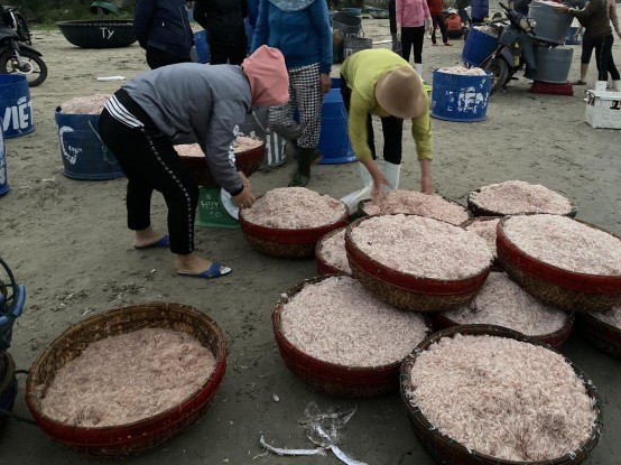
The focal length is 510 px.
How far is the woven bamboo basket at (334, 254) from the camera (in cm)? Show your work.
Opposite edges: (339, 228), (339, 274)
True size ≈ 25.1 cm
Size in the image = 274 − 228 = 46 px
Distance from the camera = focal length × true size ÷ size in the image = 510 × 25.1 ÷ 46 = 278.3 cm
